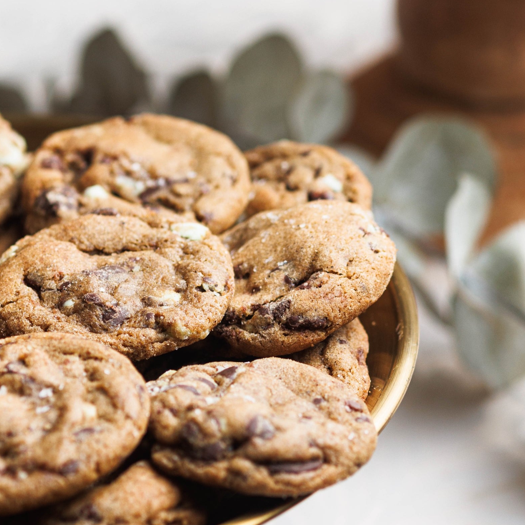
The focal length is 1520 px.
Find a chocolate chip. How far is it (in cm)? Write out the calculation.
Position in the image: (295, 467)
Endpoints: (268, 469), (321, 464)
Apparent span = √((321 − 268)² + (469 − 464)²) = 53 px
Real span ≈ 1.3 cm
Depth = focal length × real span ÷ apparent span = 1520 × 1.3 ÷ 53 = 37.3 cm
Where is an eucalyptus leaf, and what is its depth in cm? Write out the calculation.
Position in the image: (430, 171)
Endpoints: (387, 214), (474, 126)
Apparent span = √((474 − 387)² + (214 − 126)²) = 124 px
Real span ≈ 4.6 cm
Depth = focal length × real span ÷ apparent span = 1520 × 4.6 ÷ 124 = 56.4 cm
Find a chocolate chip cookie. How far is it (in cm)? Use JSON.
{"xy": [16, 425], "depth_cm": 36.5}
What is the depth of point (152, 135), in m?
0.461
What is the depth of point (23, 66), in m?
0.742
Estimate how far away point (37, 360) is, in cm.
37.8
